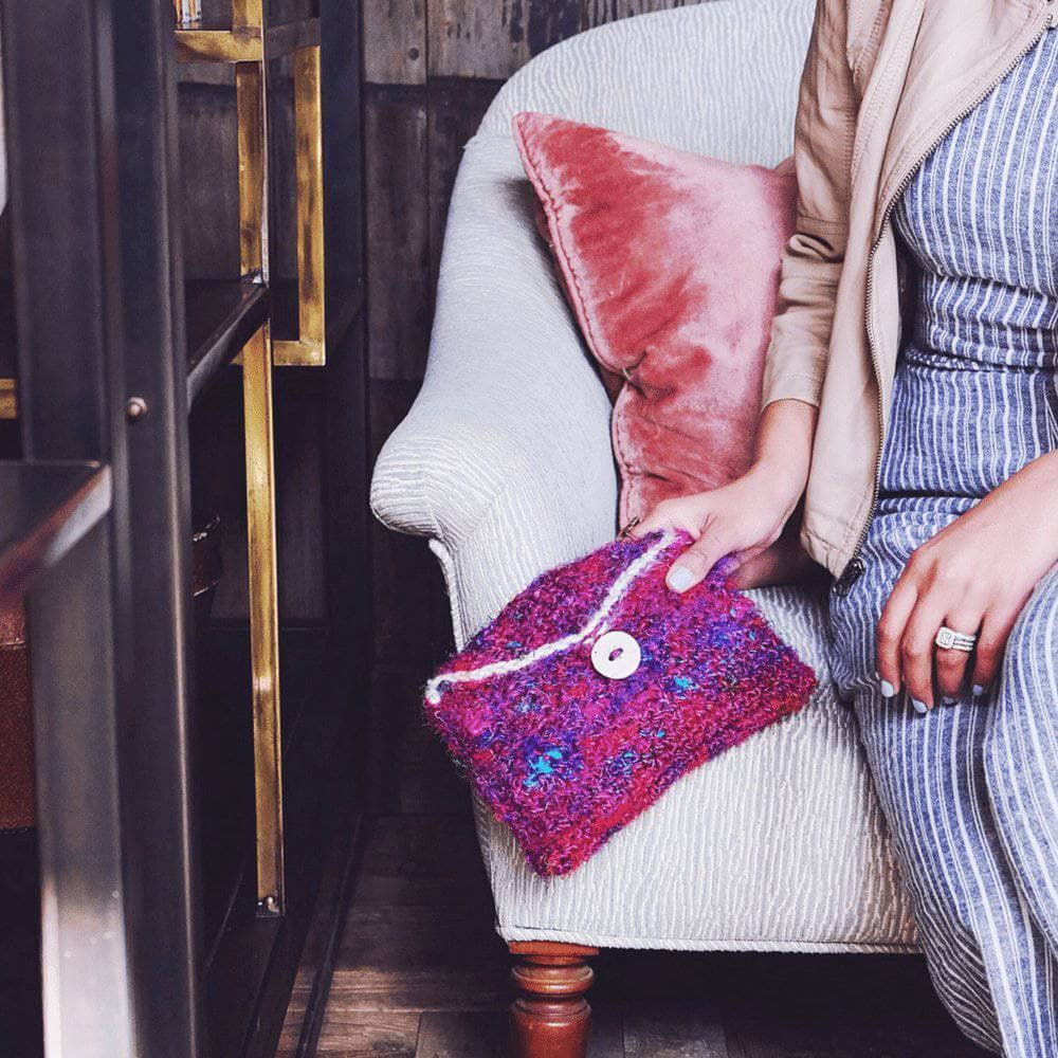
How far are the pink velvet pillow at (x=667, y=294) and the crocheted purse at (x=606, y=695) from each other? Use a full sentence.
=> distance from the pink velvet pillow at (x=667, y=294) to the crocheted purse at (x=606, y=695) is roughly 45.4 cm
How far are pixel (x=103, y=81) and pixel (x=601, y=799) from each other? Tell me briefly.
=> distance from pixel (x=103, y=81) to pixel (x=601, y=799) is roughly 67.9 cm
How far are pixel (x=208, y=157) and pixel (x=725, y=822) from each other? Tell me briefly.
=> distance from pixel (x=208, y=157) to pixel (x=725, y=822) is roughly 103.4 cm
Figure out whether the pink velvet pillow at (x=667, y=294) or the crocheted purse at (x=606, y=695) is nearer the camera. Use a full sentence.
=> Between the crocheted purse at (x=606, y=695) and the pink velvet pillow at (x=667, y=294), the one more in the foreground is the crocheted purse.
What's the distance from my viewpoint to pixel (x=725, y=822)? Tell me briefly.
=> The camera sees pixel (x=725, y=822) at a depth of 168.0 cm.
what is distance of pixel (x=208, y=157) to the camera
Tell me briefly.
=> Pixel (x=208, y=157) appears at a camera distance of 234.1 cm.
